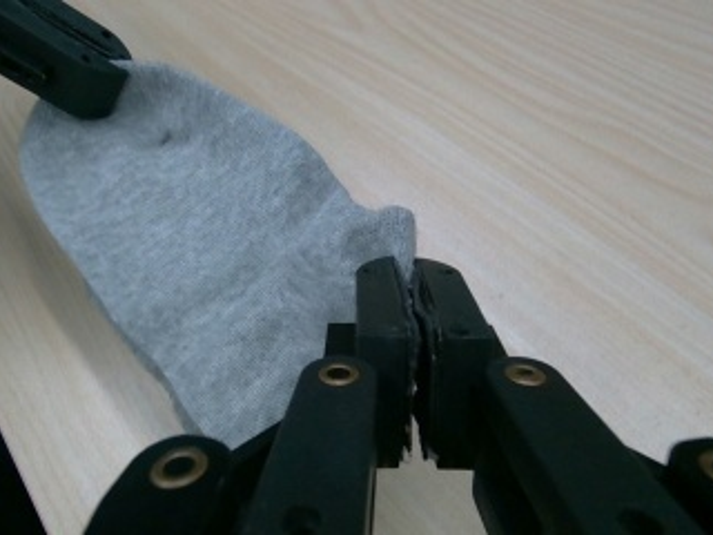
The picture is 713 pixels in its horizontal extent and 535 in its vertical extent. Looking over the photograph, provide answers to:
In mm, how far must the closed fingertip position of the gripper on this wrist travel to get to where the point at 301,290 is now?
24

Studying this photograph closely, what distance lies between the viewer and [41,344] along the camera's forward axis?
18.3 cm

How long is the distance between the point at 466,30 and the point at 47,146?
0.700 feet

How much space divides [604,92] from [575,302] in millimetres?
119

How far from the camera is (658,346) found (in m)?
0.166

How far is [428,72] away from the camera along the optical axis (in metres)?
0.248

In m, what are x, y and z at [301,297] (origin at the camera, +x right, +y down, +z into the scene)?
(-0.013, 0.007, 0.116)

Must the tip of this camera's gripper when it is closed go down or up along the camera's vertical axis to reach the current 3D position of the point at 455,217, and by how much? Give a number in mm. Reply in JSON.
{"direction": "up", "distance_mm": 27}

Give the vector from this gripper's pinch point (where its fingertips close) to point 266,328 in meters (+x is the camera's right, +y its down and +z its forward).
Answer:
(-0.031, 0.008, 0.003)

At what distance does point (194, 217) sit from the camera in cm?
14.8

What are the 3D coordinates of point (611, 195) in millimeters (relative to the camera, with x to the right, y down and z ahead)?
(107, -30, 200)

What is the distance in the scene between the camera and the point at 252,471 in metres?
0.061

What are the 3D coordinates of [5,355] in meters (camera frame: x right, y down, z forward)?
(-0.131, 0.033, 0.182)

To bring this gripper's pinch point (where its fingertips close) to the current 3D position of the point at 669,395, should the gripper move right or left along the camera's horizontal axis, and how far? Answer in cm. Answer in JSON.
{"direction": "right", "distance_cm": 9.3}

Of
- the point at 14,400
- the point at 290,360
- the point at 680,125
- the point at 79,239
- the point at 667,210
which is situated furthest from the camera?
the point at 680,125

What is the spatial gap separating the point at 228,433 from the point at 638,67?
0.256m

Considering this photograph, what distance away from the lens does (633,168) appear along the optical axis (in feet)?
0.679

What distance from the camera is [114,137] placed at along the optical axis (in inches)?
6.37

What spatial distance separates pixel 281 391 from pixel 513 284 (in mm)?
110

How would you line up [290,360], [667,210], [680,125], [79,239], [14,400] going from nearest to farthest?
1. [290,360]
2. [79,239]
3. [14,400]
4. [667,210]
5. [680,125]

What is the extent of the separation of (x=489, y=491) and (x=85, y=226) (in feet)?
0.466

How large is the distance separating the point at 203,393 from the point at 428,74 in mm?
201

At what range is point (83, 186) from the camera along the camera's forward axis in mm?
157

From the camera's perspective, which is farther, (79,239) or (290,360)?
(79,239)

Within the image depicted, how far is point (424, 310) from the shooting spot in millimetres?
85

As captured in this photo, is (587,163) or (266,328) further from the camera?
(587,163)
